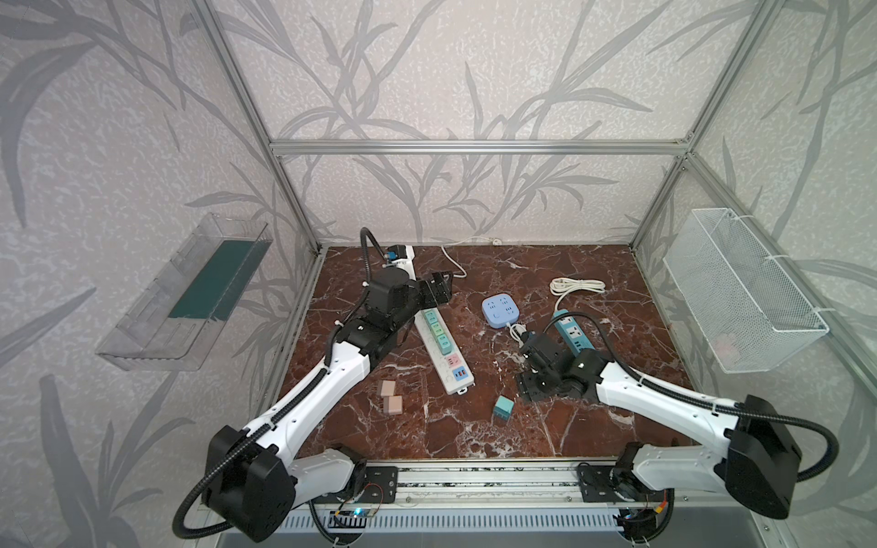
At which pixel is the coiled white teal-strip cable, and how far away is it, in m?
(560, 286), 1.099 m
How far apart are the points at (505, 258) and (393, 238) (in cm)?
42.9
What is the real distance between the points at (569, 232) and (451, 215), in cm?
45.3
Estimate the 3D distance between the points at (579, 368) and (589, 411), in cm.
36.4
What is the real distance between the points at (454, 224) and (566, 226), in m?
0.415
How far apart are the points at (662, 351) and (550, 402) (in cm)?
38.2
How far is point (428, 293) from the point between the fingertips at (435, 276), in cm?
10.7
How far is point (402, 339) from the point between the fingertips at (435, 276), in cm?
17.1
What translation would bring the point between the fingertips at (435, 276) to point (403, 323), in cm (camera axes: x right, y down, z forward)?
-4.9, 8.8, -14.9
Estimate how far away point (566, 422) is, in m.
0.846
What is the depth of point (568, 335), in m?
0.977
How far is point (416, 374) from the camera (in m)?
0.932
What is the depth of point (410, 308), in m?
0.659
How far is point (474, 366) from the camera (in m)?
0.950
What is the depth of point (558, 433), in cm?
83.4
